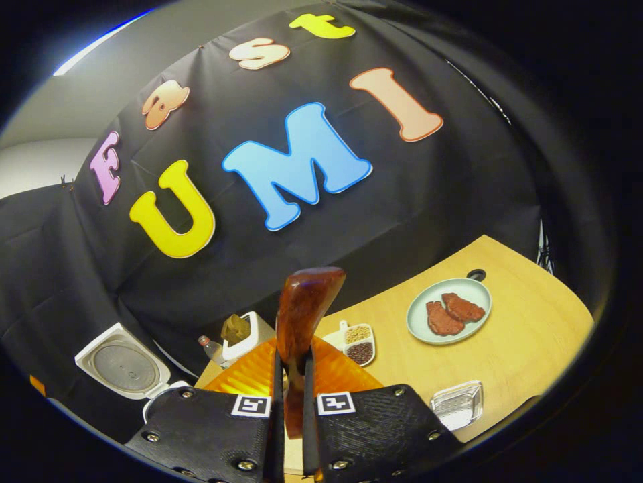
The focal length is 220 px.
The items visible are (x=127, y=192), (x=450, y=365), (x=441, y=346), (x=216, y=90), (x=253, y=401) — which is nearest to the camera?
(x=253, y=401)

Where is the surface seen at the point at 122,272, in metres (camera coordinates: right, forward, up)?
(-0.857, 0.628, -0.151)

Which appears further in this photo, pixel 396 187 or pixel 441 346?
pixel 396 187

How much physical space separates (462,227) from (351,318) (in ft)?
1.515

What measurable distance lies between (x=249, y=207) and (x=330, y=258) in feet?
0.936

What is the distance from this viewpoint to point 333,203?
57.3 centimetres

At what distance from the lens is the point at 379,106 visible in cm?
47.7

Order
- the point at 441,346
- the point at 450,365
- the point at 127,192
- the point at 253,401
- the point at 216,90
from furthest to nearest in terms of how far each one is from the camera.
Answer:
the point at 127,192 > the point at 216,90 > the point at 441,346 > the point at 450,365 > the point at 253,401

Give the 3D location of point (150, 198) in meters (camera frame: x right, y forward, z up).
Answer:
(-0.595, 0.570, 0.177)

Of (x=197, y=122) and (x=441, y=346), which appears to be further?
(x=197, y=122)

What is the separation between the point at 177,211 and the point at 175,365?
2.919ft

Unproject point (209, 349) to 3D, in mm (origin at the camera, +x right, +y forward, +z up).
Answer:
(-302, 472, -347)

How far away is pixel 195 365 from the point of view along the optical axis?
0.756 m

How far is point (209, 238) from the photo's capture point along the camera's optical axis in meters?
0.614

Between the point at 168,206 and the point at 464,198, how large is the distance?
944 millimetres

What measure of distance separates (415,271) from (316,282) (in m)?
0.606

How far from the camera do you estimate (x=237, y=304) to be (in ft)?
2.209

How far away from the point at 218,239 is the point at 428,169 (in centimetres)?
66.5

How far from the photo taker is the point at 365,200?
56.4 cm

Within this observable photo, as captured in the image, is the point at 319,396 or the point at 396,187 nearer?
the point at 319,396

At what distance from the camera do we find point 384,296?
621 millimetres

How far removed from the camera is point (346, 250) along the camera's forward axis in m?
0.607

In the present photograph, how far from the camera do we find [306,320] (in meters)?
0.092
